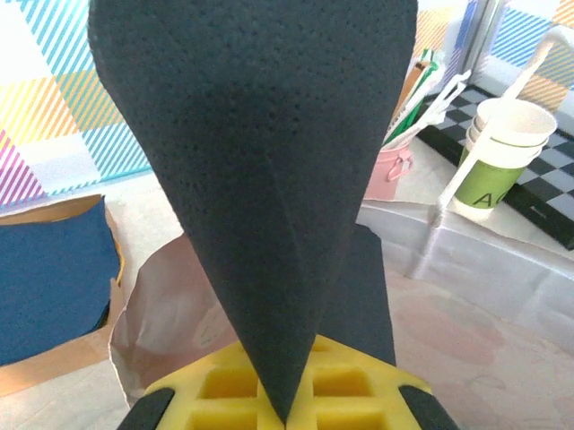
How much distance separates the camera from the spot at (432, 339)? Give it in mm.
199
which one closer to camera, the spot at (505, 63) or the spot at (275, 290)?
spot at (275, 290)
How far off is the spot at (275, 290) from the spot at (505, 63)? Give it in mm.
862
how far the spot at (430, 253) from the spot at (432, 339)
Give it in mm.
67
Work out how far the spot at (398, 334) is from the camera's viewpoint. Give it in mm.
210
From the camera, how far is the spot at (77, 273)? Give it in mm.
404
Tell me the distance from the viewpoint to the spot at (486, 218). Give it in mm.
503
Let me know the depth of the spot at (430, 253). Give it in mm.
162
